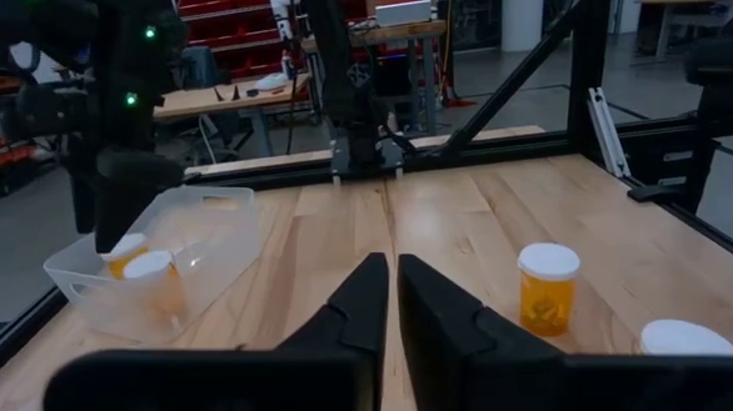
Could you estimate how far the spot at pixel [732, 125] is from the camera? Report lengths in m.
0.67

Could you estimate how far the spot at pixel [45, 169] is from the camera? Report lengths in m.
4.01

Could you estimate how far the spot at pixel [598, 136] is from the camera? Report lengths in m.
0.63

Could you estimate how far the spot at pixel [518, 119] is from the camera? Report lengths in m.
3.18

